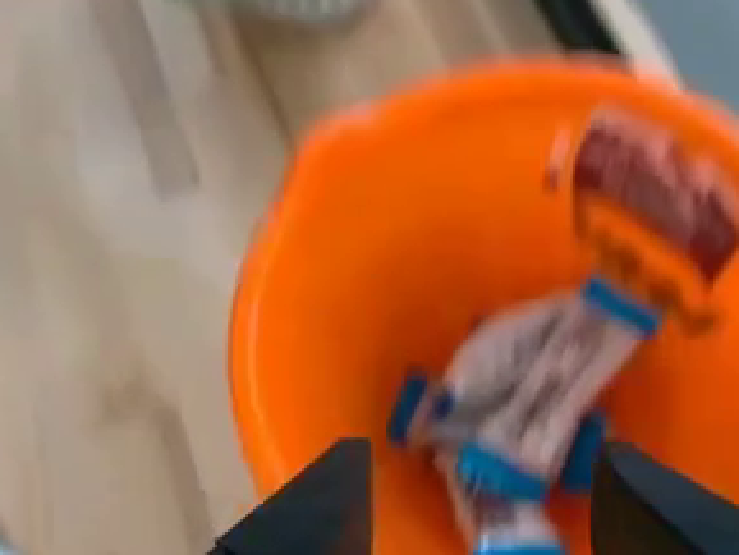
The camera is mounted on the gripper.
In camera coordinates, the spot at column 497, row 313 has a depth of 339 millimeters.
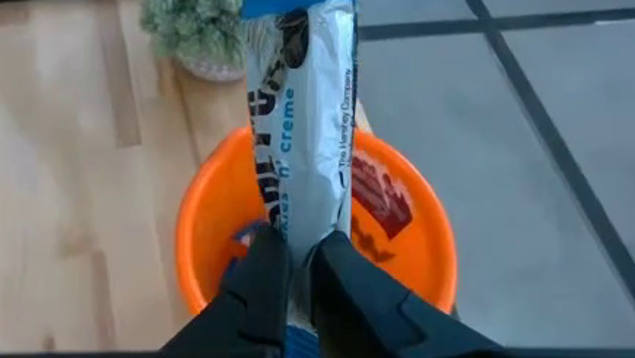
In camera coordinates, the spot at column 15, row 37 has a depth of 459 millimeters.
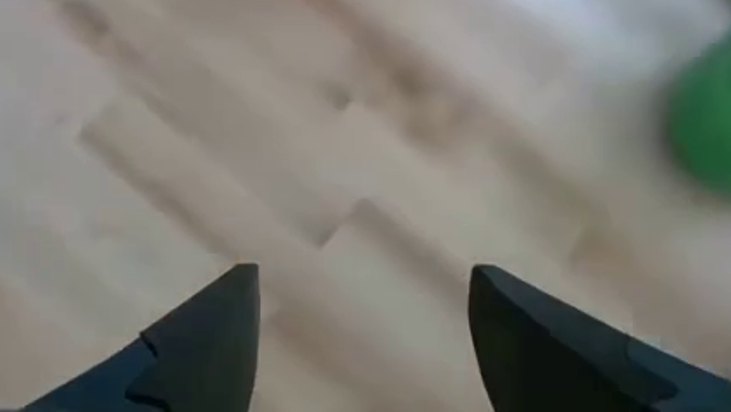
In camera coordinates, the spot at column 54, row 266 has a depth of 310 millimeters.
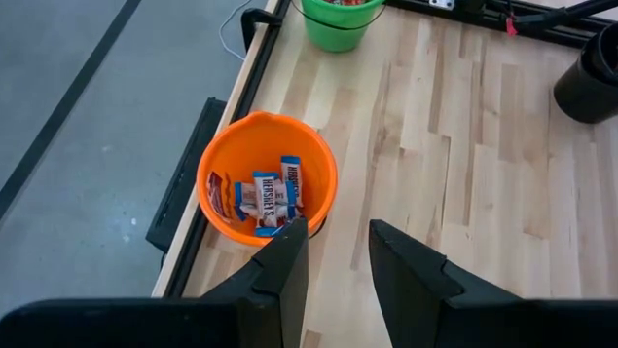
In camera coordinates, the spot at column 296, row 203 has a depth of 474 millimeters.
